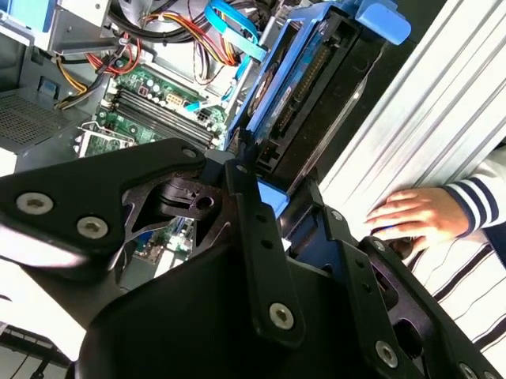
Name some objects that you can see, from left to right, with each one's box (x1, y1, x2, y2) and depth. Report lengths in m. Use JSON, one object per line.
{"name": "green motherboard", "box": [80, 66, 226, 156], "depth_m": 0.422}
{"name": "multicolored power cable", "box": [145, 11, 237, 66], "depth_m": 0.329}

